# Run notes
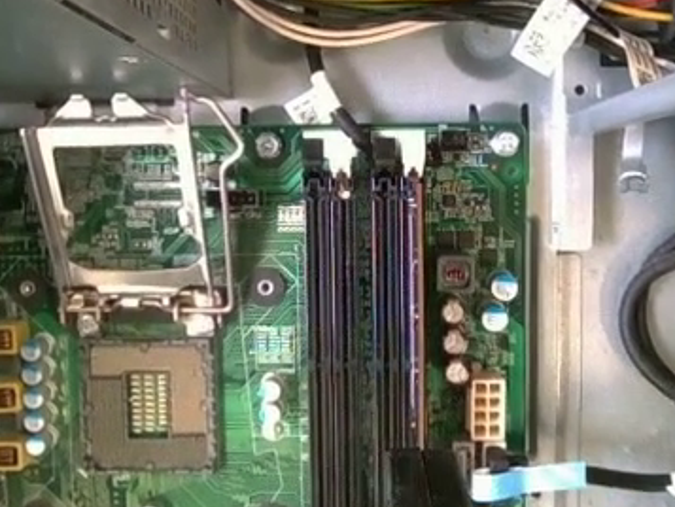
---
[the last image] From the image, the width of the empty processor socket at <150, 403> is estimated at 0.038 m.
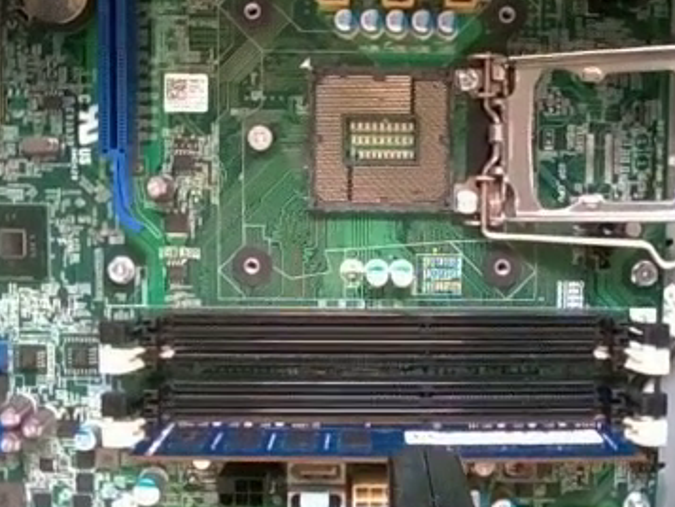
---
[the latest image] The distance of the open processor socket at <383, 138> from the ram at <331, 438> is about 0.087 m.
